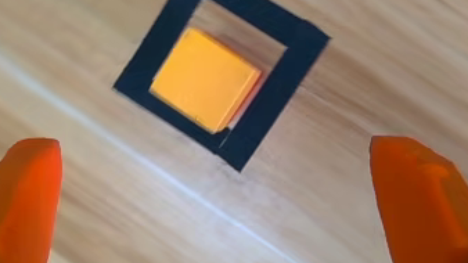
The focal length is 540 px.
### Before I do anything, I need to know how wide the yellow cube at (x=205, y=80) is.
4.5 cm

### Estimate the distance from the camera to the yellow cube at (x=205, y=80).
27.1 cm

